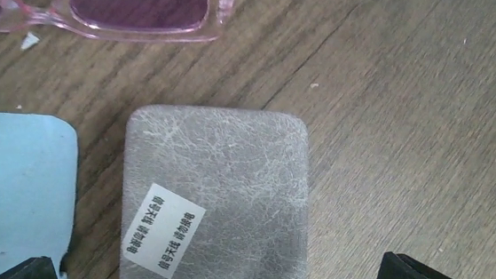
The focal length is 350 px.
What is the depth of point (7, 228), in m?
0.14
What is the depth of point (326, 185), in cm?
16.2
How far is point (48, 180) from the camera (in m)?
0.14
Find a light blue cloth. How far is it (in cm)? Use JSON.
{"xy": [2, 169], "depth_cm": 14.1}
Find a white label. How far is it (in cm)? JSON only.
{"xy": [168, 219], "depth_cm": 11.7}
